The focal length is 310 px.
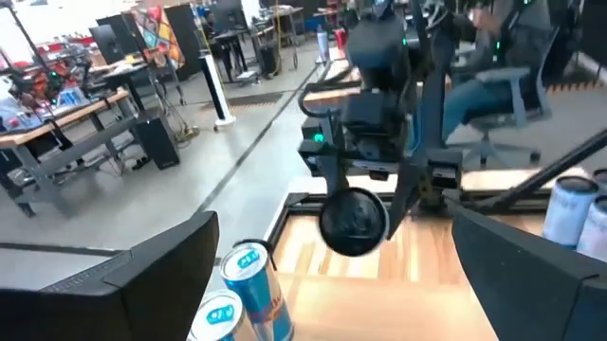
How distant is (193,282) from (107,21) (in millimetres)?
5556

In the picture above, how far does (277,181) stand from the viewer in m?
2.815

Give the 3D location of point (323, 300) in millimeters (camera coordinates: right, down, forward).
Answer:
(25, 172, 412)

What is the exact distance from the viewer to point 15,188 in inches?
124.29

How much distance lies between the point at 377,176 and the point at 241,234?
2009 mm

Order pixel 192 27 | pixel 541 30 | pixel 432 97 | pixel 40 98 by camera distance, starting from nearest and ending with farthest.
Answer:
pixel 432 97 → pixel 541 30 → pixel 40 98 → pixel 192 27

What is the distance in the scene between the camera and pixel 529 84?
1.692 m

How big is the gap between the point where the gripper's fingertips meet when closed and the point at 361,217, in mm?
148

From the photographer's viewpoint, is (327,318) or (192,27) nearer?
(327,318)

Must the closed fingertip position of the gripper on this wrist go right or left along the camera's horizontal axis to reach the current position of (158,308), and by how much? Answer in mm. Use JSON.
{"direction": "left", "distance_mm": 44}

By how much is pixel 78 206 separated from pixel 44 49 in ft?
7.928

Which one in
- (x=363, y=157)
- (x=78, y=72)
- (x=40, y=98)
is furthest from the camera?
(x=78, y=72)

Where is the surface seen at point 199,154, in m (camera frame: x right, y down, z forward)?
(-1.279, -0.221, 3.715)

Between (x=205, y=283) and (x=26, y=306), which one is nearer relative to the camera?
(x=26, y=306)

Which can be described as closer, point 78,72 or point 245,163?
point 245,163

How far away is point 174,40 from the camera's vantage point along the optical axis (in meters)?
5.494

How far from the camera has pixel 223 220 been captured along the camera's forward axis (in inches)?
96.94

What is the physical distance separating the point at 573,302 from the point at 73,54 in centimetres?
541.2

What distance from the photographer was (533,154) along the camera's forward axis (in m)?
2.252

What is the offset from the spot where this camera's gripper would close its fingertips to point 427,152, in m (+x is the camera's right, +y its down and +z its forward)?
(0.119, -0.041, 0.216)

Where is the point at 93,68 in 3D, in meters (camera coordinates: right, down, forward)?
(-2.948, -1.454, 4.230)

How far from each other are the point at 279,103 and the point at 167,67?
2.414m

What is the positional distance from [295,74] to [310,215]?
5.583 metres

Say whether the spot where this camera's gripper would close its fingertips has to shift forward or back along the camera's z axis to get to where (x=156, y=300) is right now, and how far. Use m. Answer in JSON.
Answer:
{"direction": "back", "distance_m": 0.039}

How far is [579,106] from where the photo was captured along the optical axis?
2.794 metres

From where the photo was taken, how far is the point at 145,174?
3.526 metres

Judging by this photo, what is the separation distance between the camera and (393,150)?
0.341 meters
